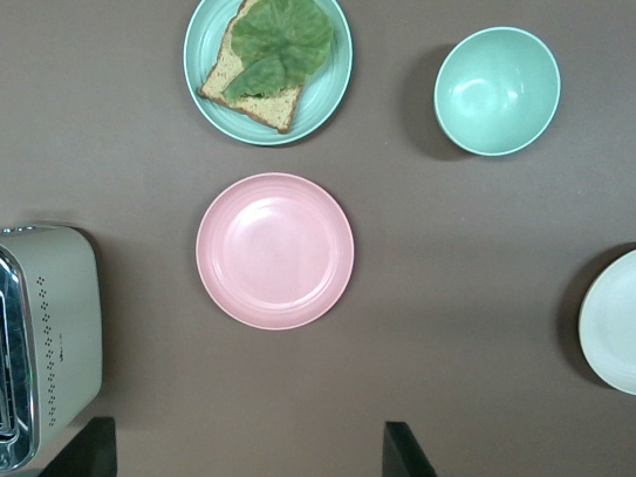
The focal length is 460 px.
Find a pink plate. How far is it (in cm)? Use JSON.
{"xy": [273, 237], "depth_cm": 58.7}
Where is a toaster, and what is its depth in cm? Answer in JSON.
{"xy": [13, 292], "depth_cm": 43.4}
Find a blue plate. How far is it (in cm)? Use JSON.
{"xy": [320, 99], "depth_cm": 54.4}
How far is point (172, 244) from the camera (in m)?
0.597
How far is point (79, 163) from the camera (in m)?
0.584
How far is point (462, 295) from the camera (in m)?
0.587
